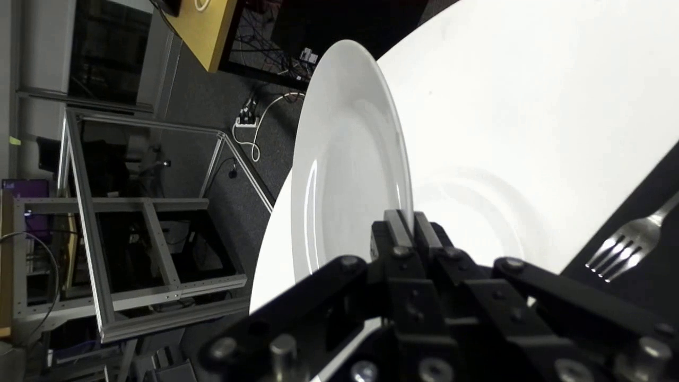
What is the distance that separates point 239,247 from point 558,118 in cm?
227.0

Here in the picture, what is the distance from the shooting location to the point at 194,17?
1045 millimetres

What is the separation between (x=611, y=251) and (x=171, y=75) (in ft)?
12.627

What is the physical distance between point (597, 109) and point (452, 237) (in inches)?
7.41

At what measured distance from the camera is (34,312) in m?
1.588

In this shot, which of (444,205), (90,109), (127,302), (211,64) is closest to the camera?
(444,205)

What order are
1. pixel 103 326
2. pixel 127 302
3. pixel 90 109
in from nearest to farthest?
pixel 103 326 < pixel 127 302 < pixel 90 109

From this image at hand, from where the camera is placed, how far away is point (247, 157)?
7.692 feet

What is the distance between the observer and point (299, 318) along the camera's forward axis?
0.313ft

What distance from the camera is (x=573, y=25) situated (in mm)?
338

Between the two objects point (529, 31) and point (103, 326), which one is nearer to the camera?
point (529, 31)

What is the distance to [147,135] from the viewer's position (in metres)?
3.974

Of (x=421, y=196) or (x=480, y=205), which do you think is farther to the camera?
(x=421, y=196)

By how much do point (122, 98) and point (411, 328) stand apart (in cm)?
430.3

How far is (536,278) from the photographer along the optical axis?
0.365 feet

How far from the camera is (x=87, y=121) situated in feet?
11.750

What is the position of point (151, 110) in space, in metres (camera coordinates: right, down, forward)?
(-1.933, -0.847, 3.858)

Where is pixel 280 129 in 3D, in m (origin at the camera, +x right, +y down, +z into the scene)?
(-0.306, -0.346, 2.074)

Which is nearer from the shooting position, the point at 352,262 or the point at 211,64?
the point at 352,262

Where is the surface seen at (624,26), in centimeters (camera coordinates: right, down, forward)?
(24.7, -14.0, 30.9)

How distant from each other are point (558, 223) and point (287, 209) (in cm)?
45.4

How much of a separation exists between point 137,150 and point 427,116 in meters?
4.168

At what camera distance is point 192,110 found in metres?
3.062
